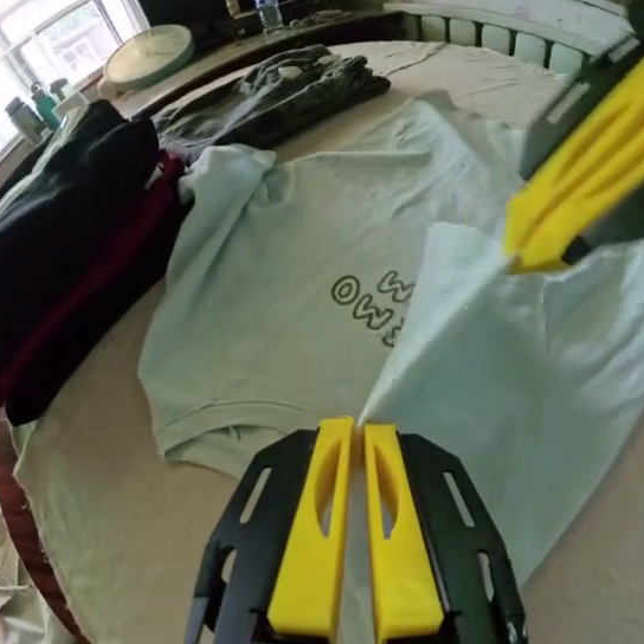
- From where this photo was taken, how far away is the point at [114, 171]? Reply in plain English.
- 26.9 cm, roughly.
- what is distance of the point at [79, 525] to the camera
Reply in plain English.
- 22.9 cm from the camera.
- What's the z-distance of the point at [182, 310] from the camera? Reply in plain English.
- It's roughly 29.9 cm from the lens.
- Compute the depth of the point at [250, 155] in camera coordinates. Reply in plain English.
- Estimated at 36.2 cm.
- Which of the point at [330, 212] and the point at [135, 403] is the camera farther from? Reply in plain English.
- The point at [330, 212] lies farther out.
